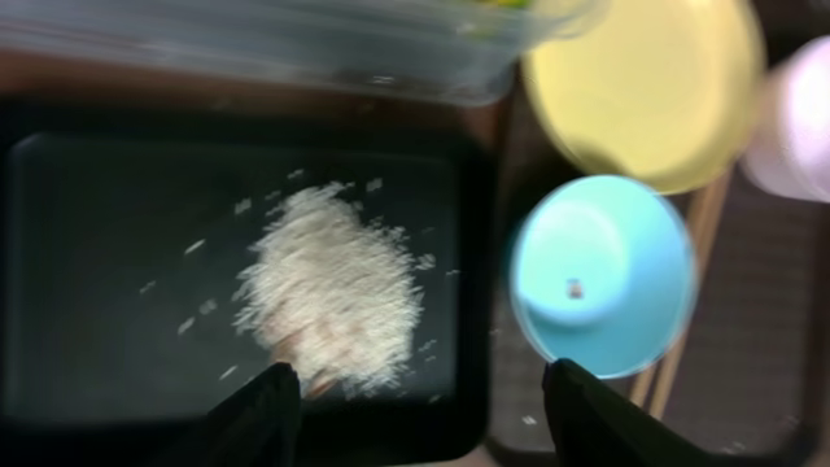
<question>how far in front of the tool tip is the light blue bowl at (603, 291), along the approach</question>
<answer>Around 17.6cm.</answer>
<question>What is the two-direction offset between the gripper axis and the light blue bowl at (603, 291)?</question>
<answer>Right by 13.0cm, then down by 9.3cm.</answer>
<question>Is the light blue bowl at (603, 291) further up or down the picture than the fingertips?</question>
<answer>Up.</answer>
